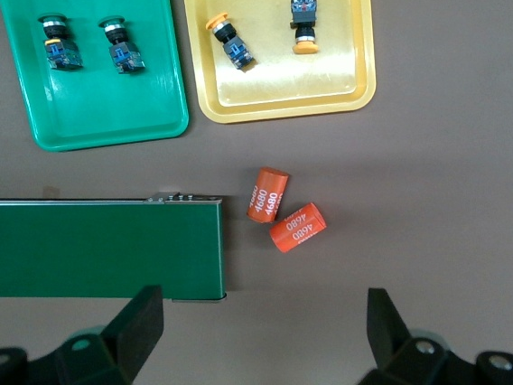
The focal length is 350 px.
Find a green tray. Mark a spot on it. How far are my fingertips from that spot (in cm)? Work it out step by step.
Where the fingertips would meet: at (268, 296), depth ≈ 16.4 cm
Green tray: at (87, 107), depth ≈ 55.8 cm
Ahead = object depth - fingertip depth = 55.8 - 16.4 = 39.4 cm
Right of the fingertips ≈ -31.8 cm
Down from the fingertips ≈ -16.0 cm
Distance = √(ahead² + right² + down²) = √(39.4² + (-31.8)² + (-16.0)²) = 53.1 cm
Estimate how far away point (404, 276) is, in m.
0.583
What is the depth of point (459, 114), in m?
0.535
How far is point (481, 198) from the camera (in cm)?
55.5
